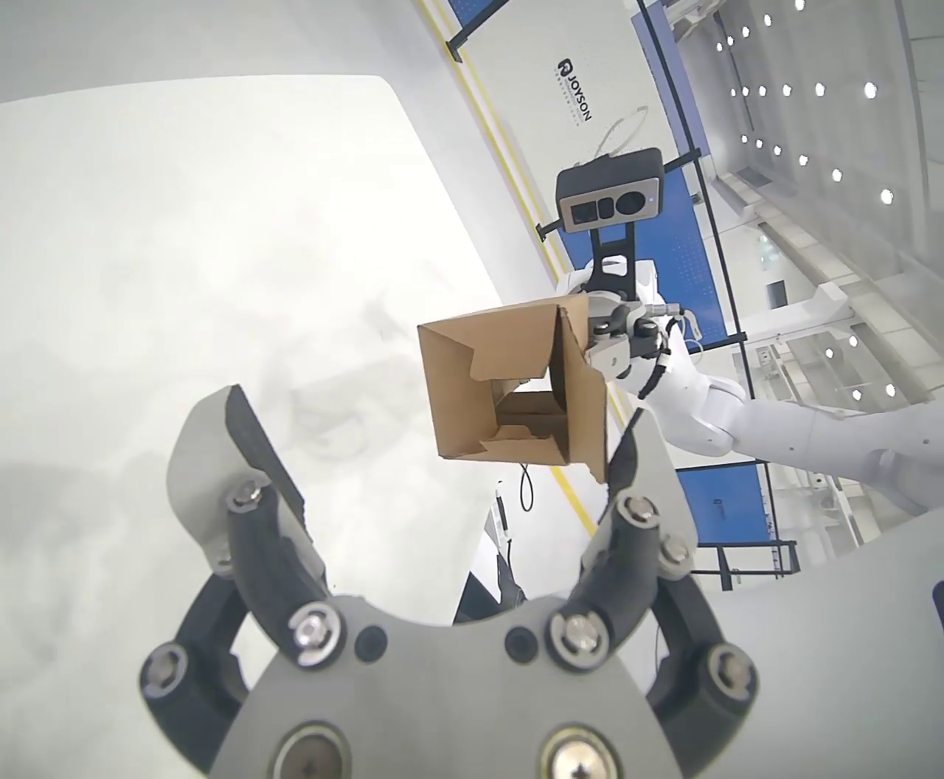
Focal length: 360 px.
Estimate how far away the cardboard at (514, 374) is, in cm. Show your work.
Physical size ≈ 8.2 cm
Edge pixels: (503, 307), (529, 463)
Size in the image = √((529 - 503)² + (463 - 307)²) = 158 px
Distance from the camera = focal length · physical size / size in the image = 360 · 8.2 / 158 = 18.7 cm
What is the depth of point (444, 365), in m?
0.201
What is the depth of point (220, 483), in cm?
8.1
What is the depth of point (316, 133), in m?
0.399
